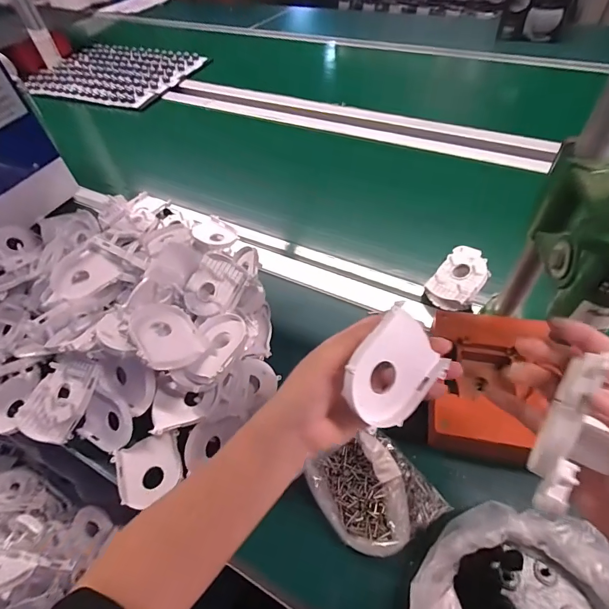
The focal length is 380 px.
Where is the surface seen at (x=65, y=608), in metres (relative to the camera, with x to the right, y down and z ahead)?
(-0.163, 0.207, 0.260)

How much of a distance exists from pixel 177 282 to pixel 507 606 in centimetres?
47.0

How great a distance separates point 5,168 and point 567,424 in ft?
3.86

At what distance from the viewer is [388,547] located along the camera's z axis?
35.7cm

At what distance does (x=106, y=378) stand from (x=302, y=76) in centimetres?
181.6

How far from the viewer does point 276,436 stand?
0.904 feet

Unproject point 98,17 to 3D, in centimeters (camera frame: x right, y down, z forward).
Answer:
(-75.0, -104.6, 139.0)

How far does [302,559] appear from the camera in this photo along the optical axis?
0.37m

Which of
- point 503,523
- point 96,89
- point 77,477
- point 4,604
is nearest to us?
point 503,523

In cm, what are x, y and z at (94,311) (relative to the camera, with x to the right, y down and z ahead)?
(-27.0, 0.9, 48.9)

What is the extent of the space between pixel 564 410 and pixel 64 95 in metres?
1.29

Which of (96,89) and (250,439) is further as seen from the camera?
(96,89)

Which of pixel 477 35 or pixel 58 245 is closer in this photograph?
pixel 58 245

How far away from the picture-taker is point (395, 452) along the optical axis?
410 mm

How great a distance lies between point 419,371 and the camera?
0.29 m

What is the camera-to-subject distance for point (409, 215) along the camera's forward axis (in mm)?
1470

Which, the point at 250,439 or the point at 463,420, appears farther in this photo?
the point at 463,420

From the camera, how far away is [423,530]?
370 mm

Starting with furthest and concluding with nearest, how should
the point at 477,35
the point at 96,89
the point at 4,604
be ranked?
the point at 477,35
the point at 96,89
the point at 4,604

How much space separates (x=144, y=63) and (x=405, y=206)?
38.08 inches

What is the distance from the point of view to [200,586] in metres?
0.30

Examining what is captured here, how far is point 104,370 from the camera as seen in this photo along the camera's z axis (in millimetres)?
446

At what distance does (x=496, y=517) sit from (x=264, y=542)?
0.22 meters
